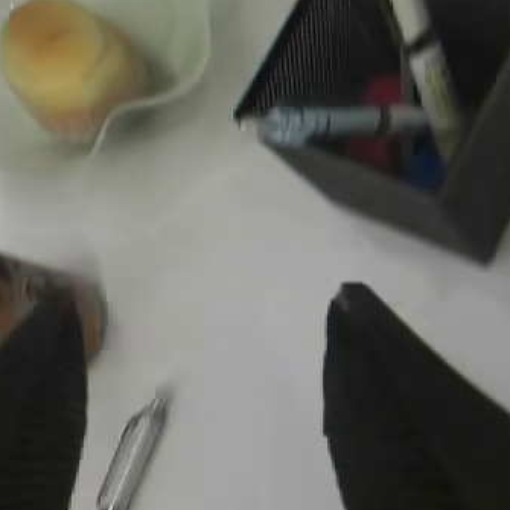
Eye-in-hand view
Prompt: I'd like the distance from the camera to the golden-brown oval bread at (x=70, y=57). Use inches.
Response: ~13.1 inches

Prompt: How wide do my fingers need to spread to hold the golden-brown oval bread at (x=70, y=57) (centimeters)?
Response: ~5.6 centimeters

